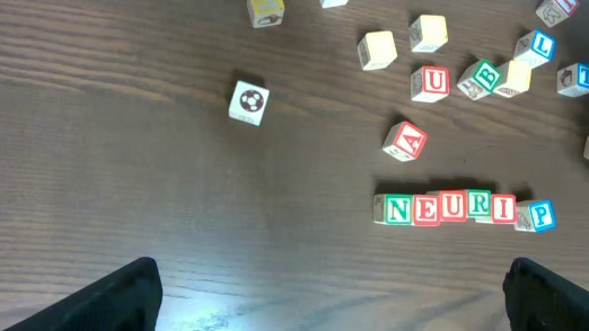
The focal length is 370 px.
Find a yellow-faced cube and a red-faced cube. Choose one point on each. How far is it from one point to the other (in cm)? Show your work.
Yellow-faced cube: pixel (376, 47), depth ≈ 37.5 cm
Red-faced cube: pixel (431, 77), depth ≈ 38.7 cm
Gap across the image ≈ 6.6 cm
Depth gap = 38.7 − 37.5 = 1.2 cm
Straight-line distance = √(gap across the image² + depth gap²) = √(6.6² + 1.2²) = 6.7 cm
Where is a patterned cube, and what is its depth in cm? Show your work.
Location: (577, 75)
Edge pixels: (577, 63), (577, 96)
Size in pixels = 96 − 63 = 33 px
Physical size ≈ 4.1 cm
Depth = focal length × physical size / size in pixels = 370 × 4.1 / 33 = 46.0 cm
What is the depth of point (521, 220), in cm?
40.1
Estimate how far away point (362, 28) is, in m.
0.41
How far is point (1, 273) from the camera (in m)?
0.30
